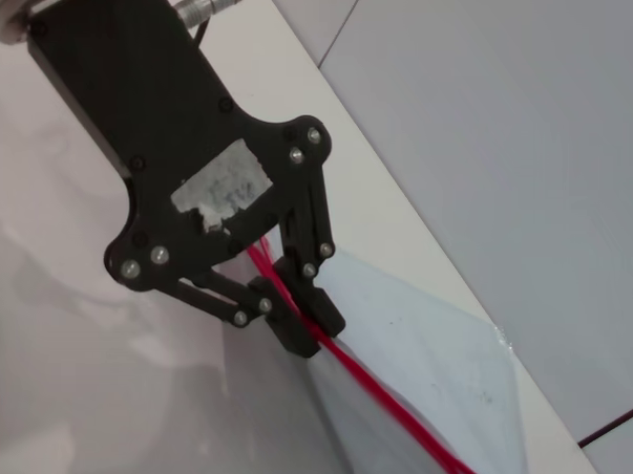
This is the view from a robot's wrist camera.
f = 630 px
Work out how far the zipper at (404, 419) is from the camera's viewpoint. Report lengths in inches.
14.4in
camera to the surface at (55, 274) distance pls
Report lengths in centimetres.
32.1cm
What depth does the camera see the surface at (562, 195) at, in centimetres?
42.0cm
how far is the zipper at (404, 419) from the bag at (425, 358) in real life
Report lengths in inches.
2.2in
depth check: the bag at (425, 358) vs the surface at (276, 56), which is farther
The surface at (276, 56)
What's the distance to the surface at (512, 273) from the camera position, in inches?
18.0in
